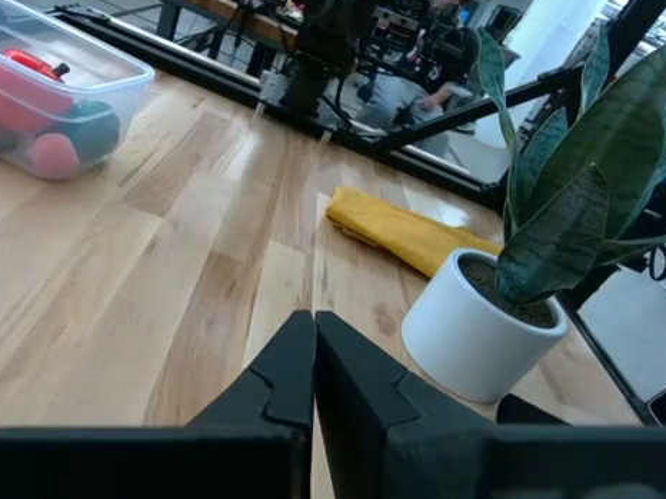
To fix the centring error on the red fruit at pixel 55,159, should the camera be rotated left or right? Left.
If the robot turns its camera a little to the left, does the red fruit at pixel 55,159 move toward the middle of the view? Yes.
